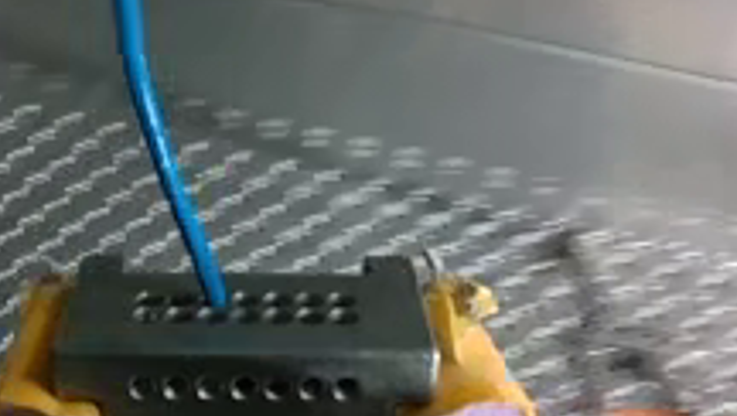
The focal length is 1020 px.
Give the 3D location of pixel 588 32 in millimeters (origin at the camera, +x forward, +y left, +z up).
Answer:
(431, -87, 70)

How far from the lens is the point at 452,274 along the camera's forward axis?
463mm

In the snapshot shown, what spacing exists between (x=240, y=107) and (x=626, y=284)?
0.184 metres

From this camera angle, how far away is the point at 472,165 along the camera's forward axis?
17.63 inches

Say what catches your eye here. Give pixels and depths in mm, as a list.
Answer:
- connector [240, 366]: 111 mm

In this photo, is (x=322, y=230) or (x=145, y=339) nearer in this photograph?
(x=145, y=339)

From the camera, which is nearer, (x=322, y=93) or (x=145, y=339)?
(x=145, y=339)

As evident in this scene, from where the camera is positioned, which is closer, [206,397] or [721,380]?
[206,397]

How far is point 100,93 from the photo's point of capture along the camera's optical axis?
0.446 meters

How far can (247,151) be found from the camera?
0.451 metres

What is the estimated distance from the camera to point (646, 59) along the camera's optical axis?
43.3cm

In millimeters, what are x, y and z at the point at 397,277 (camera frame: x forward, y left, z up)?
(125, -4, -9)

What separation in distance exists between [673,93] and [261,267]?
0.189 meters

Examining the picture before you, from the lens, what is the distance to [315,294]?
0.396ft

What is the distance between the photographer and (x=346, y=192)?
45.4 cm

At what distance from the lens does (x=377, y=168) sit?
1.478 feet

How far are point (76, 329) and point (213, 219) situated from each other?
13.79 inches

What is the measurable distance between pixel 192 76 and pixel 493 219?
145 mm
